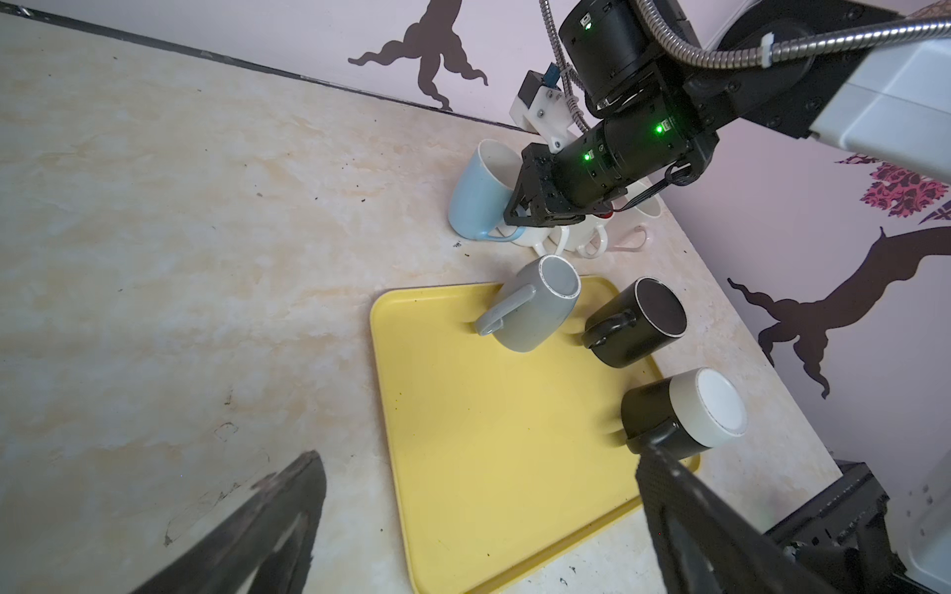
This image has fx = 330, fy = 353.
(1) Would the NumPy slice img[:, :img.shape[1] // 2] include the black mug located at [639, 322]?
Solution: no
(2) If a tool sweeps the light blue mug located at [490, 176] leftward in the camera image, does the light blue mug located at [490, 176] get closer to the black mug located at [639, 322]?
Solution: no
